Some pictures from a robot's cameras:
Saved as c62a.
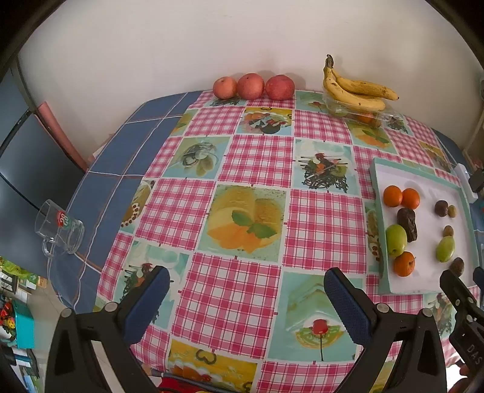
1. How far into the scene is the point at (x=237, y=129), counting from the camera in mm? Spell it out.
Three hundred sixty-eight millimetres
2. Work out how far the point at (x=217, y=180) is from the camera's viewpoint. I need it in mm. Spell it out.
Three hundred nine millimetres
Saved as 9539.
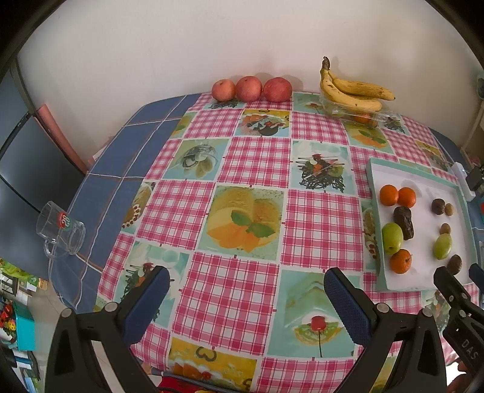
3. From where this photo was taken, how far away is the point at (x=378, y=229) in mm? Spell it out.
Two hundred sixteen millimetres
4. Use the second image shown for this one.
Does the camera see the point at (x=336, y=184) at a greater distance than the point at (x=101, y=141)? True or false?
False
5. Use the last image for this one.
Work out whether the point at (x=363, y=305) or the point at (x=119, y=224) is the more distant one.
The point at (x=119, y=224)
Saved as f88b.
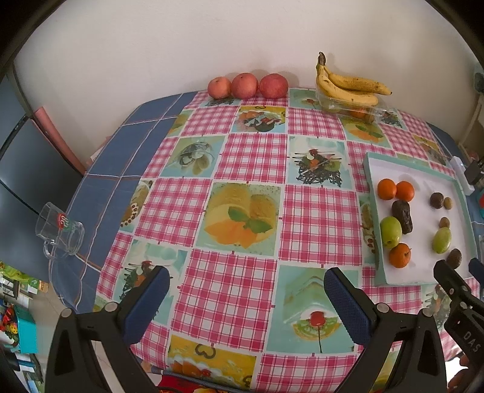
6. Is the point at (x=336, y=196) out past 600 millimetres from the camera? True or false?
False
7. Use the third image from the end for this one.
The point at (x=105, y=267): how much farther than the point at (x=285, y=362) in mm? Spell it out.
Ninety millimetres
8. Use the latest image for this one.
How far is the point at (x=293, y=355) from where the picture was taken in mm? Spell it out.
One hundred sixty-nine millimetres
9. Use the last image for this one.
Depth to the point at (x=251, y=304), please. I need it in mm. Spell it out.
Two hundred eleven millimetres
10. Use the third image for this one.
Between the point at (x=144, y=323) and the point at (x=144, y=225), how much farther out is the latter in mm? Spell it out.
Two hundred twenty-three millimetres
